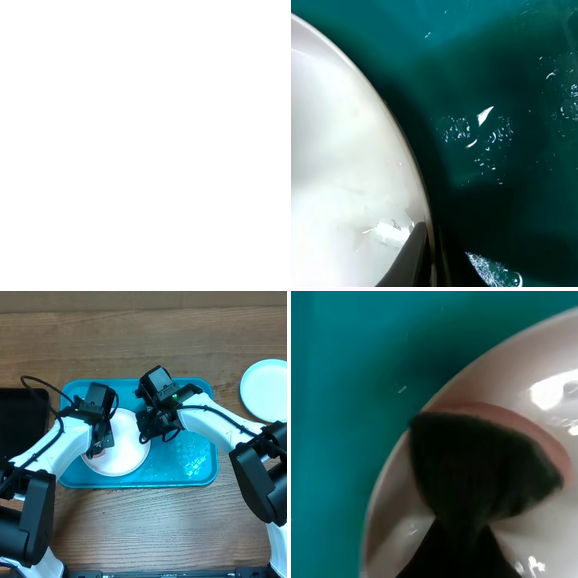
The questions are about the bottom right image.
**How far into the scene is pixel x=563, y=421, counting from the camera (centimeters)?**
about 8.7 cm

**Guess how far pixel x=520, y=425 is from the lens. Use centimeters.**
about 9.1 cm

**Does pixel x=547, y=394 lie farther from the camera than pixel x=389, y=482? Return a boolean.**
false

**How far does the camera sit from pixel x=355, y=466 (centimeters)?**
about 11.4 cm

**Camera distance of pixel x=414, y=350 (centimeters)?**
about 10.1 cm

